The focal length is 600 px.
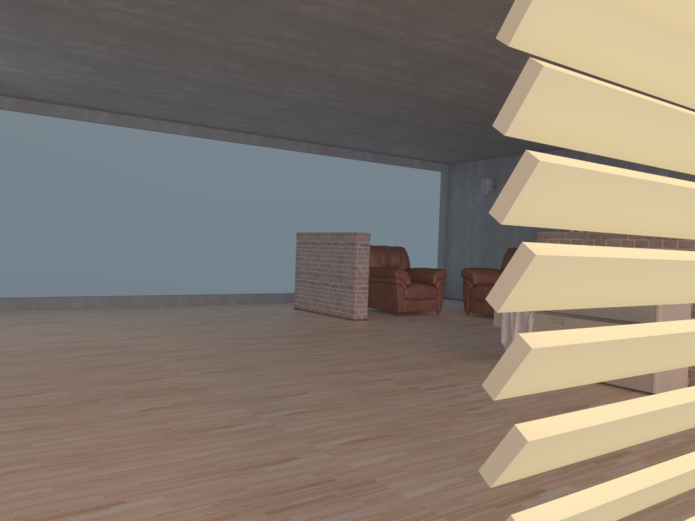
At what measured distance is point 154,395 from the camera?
3.38 meters

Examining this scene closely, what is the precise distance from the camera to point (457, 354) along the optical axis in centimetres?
508

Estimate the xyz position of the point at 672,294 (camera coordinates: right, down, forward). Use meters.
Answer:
(0.31, 0.03, 0.57)

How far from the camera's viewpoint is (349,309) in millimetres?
7257

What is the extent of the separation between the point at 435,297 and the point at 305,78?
12.2ft

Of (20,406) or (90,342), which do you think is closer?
(20,406)

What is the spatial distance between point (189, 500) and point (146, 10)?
11.4 feet

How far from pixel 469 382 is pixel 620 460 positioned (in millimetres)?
1465

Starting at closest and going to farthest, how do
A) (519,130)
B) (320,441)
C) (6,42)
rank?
1. (519,130)
2. (320,441)
3. (6,42)

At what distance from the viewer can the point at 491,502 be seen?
6.84ft

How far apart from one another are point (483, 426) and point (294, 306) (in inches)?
217

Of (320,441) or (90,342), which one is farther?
(90,342)

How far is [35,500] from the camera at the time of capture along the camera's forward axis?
1.97 metres

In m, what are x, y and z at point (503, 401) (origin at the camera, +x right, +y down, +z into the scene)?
(0.91, 0.82, 3.52)

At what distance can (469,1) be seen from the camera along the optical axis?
3.86m

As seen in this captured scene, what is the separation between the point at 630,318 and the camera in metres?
3.92

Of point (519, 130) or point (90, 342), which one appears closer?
point (519, 130)

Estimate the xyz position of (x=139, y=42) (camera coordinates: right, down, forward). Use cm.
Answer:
(-168, -177, 487)

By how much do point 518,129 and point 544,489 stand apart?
210 cm

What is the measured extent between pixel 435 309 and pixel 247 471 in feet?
20.2

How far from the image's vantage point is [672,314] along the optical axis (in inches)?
152

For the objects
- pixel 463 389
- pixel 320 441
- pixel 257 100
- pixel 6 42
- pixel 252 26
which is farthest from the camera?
pixel 257 100

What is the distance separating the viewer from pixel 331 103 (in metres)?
6.70
